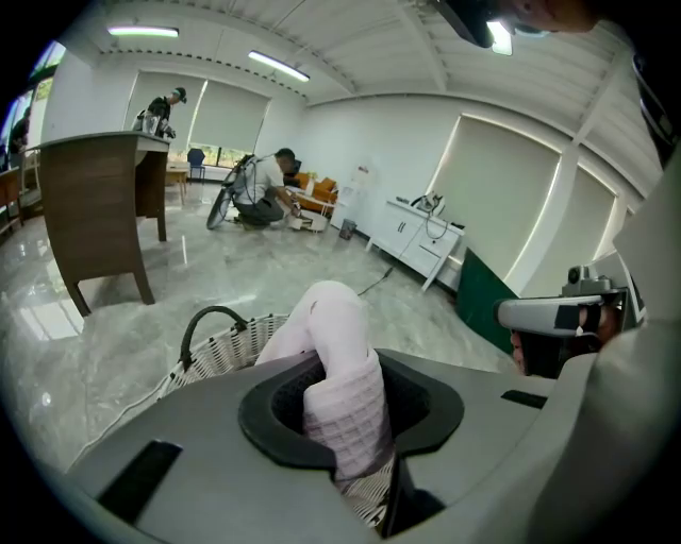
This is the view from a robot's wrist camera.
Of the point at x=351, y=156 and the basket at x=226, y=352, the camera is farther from the point at x=351, y=156.
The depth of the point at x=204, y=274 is 2.7 feet.
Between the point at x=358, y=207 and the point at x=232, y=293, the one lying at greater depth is the point at x=358, y=207.
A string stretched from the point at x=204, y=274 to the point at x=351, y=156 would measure 10.7 feet.
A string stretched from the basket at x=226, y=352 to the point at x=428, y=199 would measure 6.9 feet.
